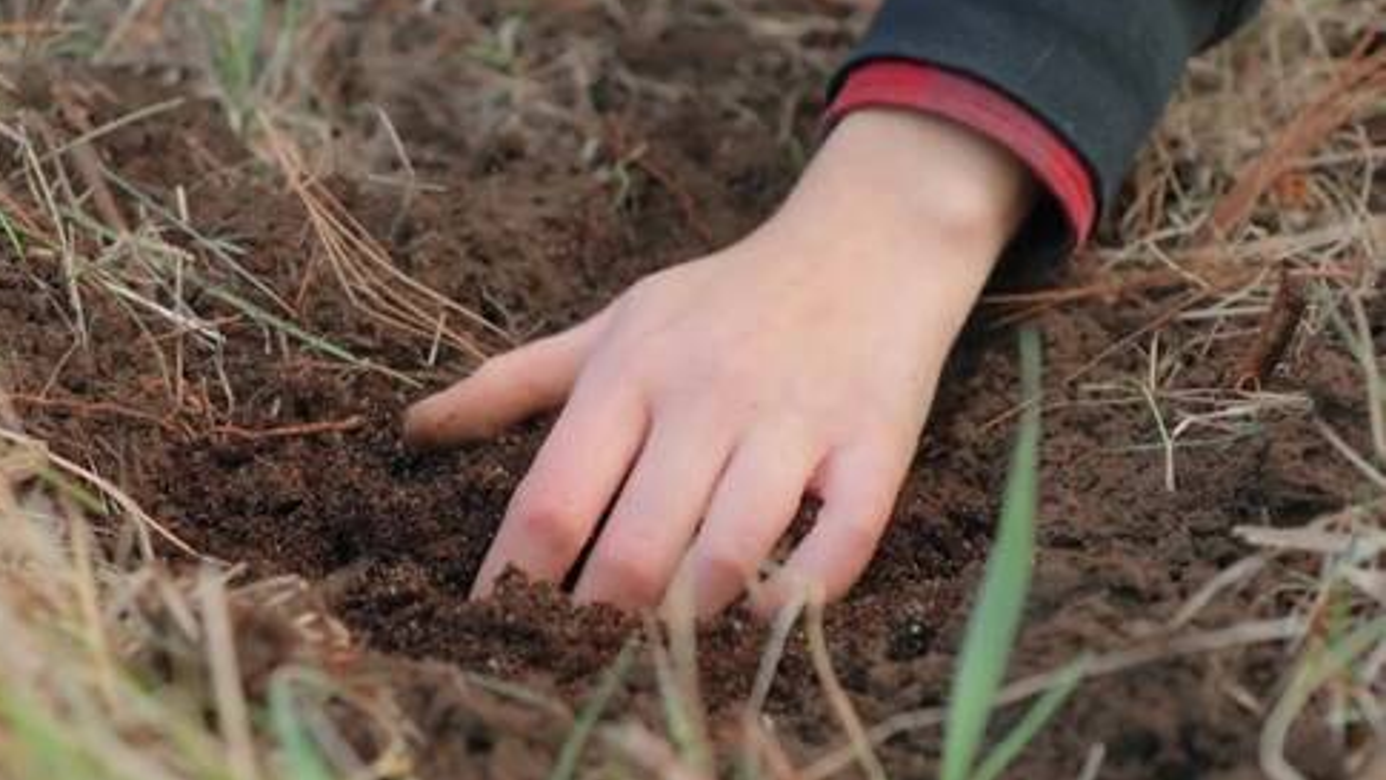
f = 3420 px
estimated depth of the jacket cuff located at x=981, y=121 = 98 centimeters
